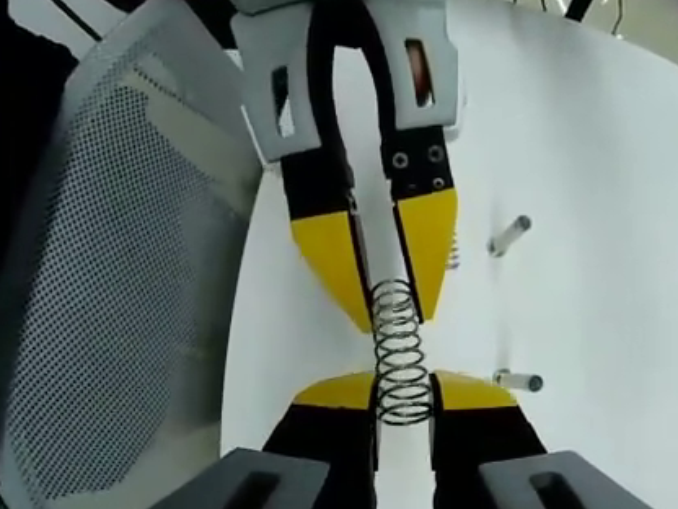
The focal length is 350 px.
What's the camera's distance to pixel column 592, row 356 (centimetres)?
22.7 cm
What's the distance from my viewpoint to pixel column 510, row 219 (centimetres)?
27.0 cm
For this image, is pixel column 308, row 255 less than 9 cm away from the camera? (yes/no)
no
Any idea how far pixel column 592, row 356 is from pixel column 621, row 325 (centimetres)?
4.6 cm
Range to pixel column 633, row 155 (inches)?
11.0 in
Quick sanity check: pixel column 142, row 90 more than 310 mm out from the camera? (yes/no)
no
